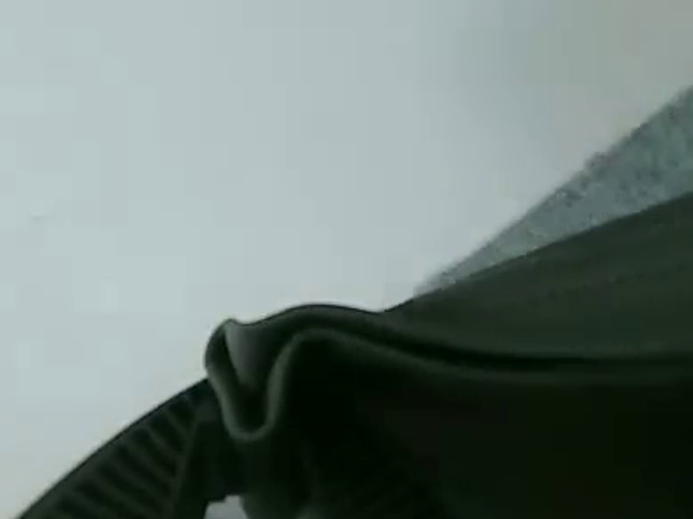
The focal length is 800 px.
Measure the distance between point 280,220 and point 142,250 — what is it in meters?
0.073

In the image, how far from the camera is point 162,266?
41.4 centimetres

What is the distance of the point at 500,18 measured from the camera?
37.9 centimetres

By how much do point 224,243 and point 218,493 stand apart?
305mm

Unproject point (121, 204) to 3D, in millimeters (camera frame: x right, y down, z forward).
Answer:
(-110, -27, 384)

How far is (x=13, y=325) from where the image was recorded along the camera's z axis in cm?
41.1

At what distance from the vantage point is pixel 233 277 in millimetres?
434

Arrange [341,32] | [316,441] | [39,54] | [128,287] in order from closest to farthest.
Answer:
1. [316,441]
2. [39,54]
3. [341,32]
4. [128,287]

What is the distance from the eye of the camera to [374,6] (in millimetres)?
358

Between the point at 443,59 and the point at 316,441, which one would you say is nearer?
the point at 316,441

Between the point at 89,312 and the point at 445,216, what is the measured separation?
0.201 metres

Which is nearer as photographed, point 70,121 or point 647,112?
point 70,121

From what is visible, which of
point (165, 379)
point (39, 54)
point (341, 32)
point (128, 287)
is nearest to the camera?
point (39, 54)

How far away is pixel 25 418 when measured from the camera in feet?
1.503

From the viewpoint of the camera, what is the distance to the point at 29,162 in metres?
0.355

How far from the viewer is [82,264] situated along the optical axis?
0.400 m

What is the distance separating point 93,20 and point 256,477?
0.857 ft

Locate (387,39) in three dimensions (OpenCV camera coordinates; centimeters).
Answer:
(1.9, -10.1, 37.0)

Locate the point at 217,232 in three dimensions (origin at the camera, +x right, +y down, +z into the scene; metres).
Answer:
(-0.067, -0.014, 0.411)

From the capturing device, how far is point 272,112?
1.232 feet

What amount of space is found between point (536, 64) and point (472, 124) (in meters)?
0.042

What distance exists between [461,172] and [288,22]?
5.19 inches

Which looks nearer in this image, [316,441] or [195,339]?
[316,441]
